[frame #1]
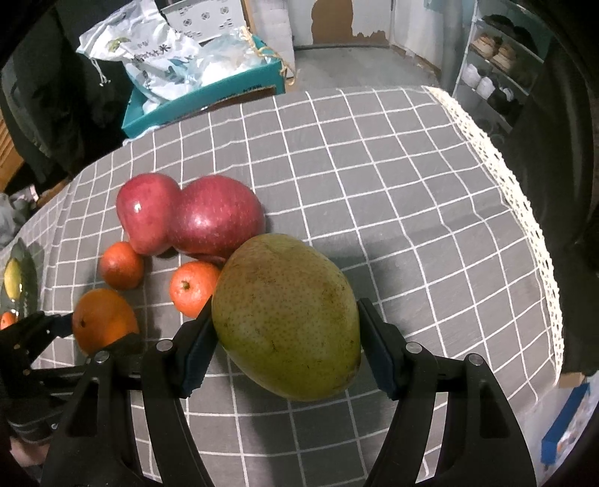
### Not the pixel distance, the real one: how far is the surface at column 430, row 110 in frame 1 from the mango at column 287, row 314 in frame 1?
28.1cm.

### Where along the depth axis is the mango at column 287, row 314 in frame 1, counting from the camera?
7.6cm.

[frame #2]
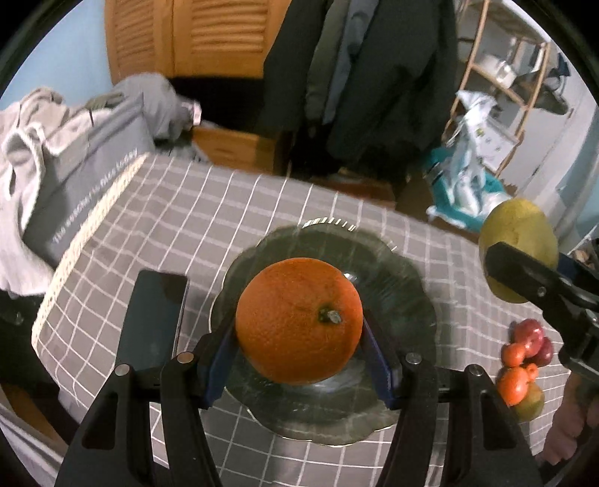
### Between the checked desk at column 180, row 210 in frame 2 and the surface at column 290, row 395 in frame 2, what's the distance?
28.6cm.

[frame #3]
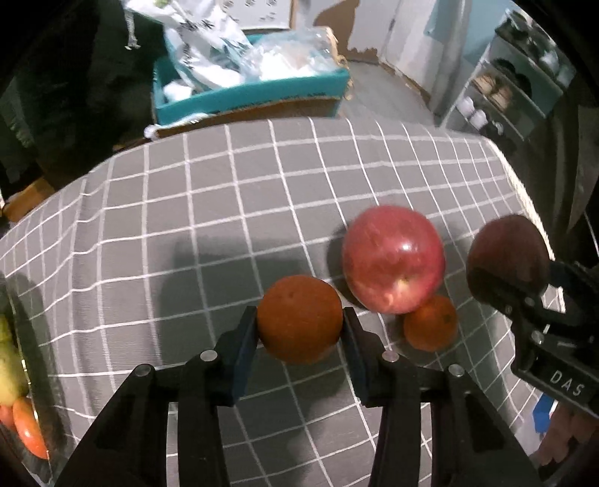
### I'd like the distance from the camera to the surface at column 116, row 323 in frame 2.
20.8cm.

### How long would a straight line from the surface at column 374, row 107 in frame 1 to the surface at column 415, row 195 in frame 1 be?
11.8cm.

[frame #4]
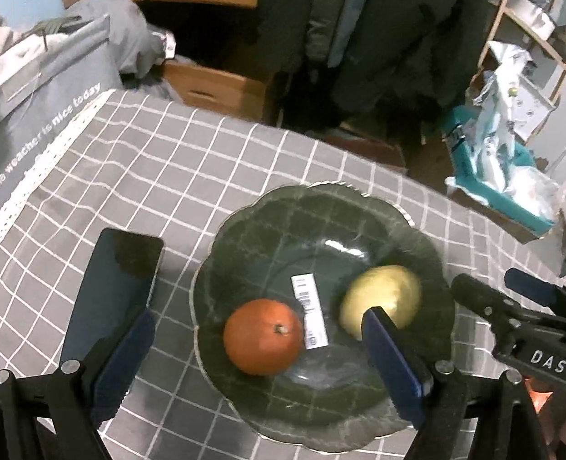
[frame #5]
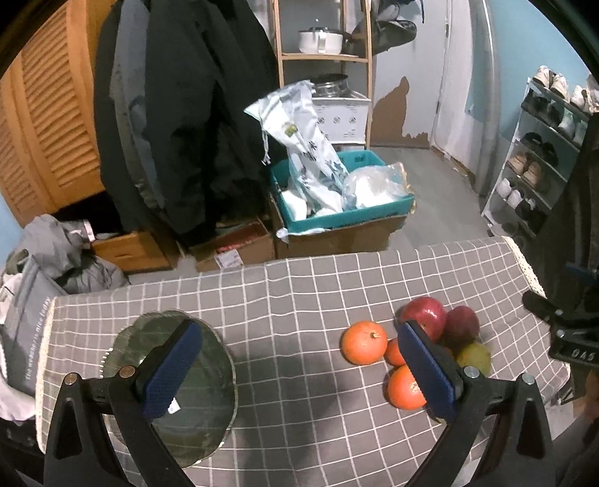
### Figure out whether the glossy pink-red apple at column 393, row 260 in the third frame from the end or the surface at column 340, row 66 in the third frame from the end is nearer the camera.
The glossy pink-red apple at column 393, row 260 in the third frame from the end.

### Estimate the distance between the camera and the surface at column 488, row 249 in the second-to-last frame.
31.3cm.

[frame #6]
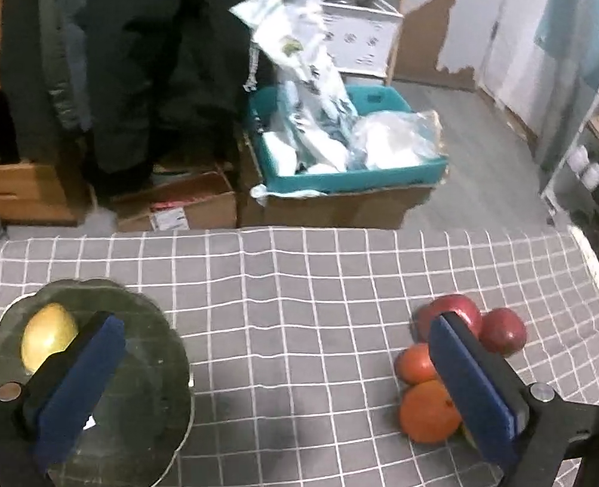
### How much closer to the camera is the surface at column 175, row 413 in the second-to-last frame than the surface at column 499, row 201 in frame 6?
94.8cm.

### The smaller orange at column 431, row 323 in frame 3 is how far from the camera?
13.1cm.

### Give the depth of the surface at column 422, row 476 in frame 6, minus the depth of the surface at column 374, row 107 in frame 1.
7.9cm.

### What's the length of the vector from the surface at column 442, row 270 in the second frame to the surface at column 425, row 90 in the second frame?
43.9cm.

